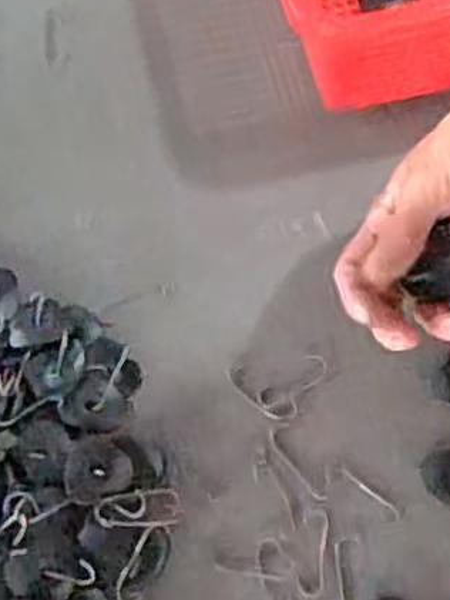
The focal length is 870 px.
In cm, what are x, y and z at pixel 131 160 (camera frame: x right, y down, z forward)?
(-5.7, -8.6, 53.2)

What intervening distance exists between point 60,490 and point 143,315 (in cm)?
10.7

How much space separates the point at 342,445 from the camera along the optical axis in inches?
18.80

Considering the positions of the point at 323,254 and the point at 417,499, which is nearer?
the point at 417,499

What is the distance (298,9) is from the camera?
0.430m

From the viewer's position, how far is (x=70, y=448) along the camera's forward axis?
1.554 ft

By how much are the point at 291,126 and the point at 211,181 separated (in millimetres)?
66

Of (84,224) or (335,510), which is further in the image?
(84,224)

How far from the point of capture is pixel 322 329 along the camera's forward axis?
0.501 meters

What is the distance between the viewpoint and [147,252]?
51.4cm

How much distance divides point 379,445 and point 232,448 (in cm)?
8.1

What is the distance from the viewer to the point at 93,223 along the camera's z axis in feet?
1.714

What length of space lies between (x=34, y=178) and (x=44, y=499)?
0.628 feet

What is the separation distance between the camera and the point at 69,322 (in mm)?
501

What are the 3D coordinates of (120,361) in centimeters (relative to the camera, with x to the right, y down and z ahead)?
(-5.8, 3.4, 49.3)

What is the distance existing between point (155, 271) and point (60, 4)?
20.1 centimetres

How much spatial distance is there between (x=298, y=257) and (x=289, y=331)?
47 mm

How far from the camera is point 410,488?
1.538ft

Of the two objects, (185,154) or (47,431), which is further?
(185,154)

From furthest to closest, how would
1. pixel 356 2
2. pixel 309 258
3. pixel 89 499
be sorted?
pixel 356 2
pixel 309 258
pixel 89 499

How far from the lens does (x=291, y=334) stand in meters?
0.500

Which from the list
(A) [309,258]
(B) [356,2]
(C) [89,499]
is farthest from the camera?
(B) [356,2]

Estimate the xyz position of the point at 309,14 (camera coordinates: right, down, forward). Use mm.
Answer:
(43, -143, 429)
